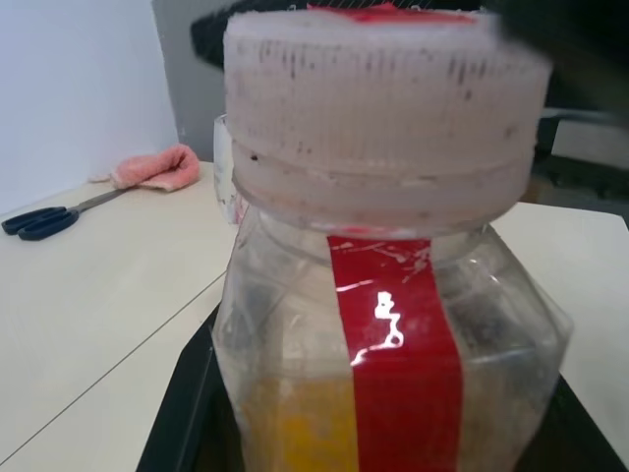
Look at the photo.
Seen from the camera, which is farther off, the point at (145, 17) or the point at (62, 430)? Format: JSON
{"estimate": "point at (145, 17)"}
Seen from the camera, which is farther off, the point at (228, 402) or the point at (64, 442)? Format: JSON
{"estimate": "point at (64, 442)"}
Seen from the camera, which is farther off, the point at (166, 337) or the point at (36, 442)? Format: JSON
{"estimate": "point at (166, 337)"}
